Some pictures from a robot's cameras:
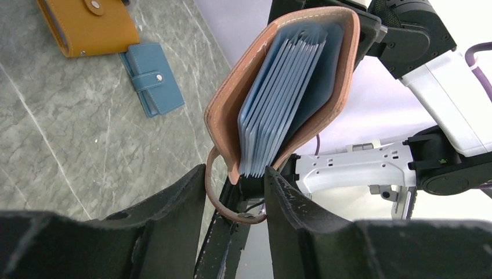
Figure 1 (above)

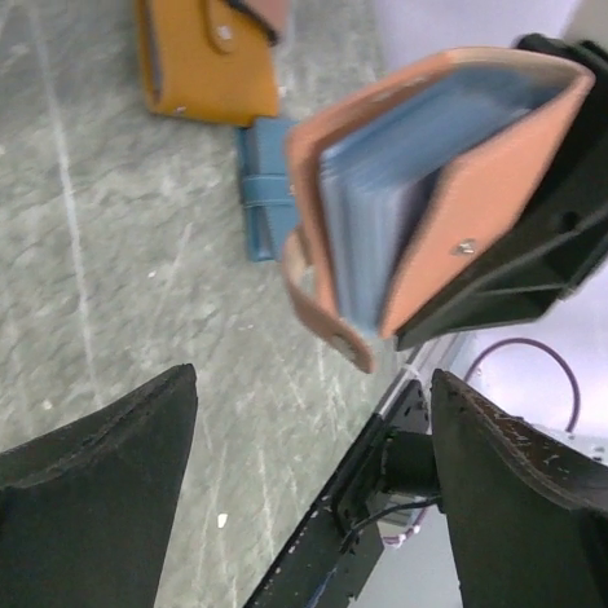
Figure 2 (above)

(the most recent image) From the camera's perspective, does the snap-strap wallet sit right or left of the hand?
Right
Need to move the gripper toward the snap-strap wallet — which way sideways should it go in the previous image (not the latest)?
Left
